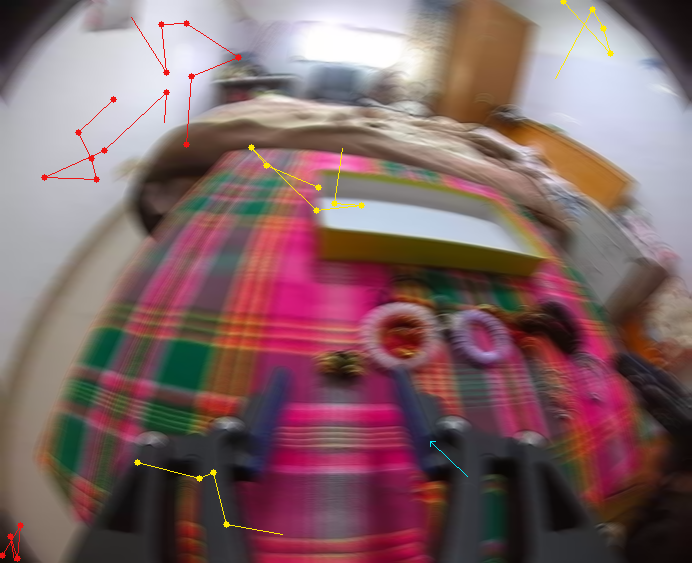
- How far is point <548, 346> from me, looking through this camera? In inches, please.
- Somewhere near 8 inches.
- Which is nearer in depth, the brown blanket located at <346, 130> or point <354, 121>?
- The brown blanket located at <346, 130>.
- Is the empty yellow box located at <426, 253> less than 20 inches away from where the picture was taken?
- Yes
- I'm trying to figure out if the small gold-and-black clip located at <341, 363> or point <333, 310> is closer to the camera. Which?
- The small gold-and-black clip located at <341, 363> is in front.
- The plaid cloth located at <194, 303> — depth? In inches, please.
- About 7 inches.
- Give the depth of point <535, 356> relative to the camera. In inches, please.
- 8 inches.
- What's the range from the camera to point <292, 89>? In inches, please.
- Maybe 81 inches.
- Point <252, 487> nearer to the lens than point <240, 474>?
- No
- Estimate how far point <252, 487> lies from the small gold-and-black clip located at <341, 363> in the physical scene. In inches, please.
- Estimated: 4 inches.
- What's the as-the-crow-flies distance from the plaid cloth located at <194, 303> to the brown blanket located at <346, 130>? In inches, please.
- The distance is about 35 inches.
